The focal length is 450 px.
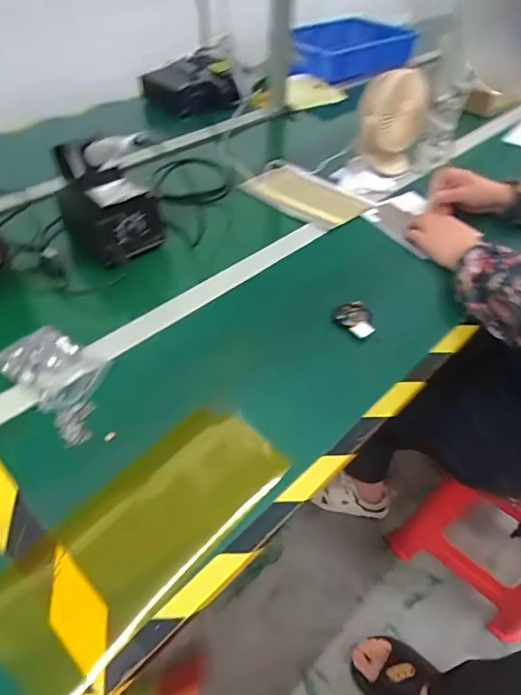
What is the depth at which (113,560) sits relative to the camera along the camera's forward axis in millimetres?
778

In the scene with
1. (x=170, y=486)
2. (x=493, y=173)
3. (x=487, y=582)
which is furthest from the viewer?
(x=493, y=173)

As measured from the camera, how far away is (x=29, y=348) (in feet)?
1.84

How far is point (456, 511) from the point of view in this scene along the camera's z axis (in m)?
1.02

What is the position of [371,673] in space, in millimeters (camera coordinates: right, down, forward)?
(241, 707, 935)

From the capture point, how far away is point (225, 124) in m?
1.10

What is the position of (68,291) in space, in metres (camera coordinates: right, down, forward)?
(-0.288, -0.082, 0.691)

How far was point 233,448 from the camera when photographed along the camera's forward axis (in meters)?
0.90

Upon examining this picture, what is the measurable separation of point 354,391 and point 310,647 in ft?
2.13

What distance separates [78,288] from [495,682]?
89.3 centimetres

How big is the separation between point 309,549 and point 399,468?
0.30m

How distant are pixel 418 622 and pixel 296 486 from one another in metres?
0.85

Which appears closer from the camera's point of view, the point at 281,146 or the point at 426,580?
the point at 426,580

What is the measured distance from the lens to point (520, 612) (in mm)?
922

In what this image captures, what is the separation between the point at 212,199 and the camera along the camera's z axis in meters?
0.89

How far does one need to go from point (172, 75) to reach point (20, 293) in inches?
32.23

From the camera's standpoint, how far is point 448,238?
79.3cm

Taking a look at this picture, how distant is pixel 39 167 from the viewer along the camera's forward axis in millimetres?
1186

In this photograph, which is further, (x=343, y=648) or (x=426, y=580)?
(x=426, y=580)

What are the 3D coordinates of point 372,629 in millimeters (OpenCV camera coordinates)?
(265, 666, 1023)

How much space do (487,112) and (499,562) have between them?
1.12 meters

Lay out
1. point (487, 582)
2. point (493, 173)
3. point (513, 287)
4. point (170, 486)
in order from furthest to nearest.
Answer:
point (493, 173)
point (487, 582)
point (170, 486)
point (513, 287)

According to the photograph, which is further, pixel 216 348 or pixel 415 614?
pixel 415 614
